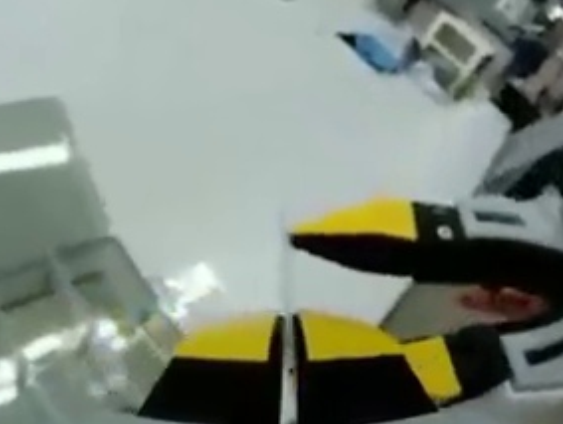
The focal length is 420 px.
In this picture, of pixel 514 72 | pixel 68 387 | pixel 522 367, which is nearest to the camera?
pixel 522 367

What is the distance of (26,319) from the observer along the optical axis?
0.853 ft

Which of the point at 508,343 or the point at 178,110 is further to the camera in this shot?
the point at 178,110

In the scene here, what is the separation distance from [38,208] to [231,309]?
0.184 meters

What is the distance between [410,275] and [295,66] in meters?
0.640

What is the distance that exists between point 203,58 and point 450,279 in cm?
52.8

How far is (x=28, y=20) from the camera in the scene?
0.427m

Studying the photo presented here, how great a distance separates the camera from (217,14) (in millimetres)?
706

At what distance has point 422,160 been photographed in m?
0.778

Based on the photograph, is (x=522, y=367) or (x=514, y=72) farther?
(x=514, y=72)

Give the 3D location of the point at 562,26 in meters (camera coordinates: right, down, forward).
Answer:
(3.487, -2.078, 3.990)

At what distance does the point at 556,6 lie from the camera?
425.8 centimetres

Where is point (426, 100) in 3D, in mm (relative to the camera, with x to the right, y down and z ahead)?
(386, -284, 1045)

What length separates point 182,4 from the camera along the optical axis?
66.1 cm

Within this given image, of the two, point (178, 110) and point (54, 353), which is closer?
point (54, 353)

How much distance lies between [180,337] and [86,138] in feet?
0.748

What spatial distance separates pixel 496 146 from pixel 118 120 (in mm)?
1106

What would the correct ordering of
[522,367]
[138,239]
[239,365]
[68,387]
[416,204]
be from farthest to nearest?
[138,239] > [68,387] > [416,204] > [522,367] > [239,365]

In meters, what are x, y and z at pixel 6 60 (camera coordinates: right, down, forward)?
(-0.306, -0.152, 0.374)

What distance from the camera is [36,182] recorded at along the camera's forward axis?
0.274 meters

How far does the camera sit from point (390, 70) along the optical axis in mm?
990

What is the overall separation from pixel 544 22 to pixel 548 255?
566.2cm

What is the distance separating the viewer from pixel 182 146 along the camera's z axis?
17.95 inches
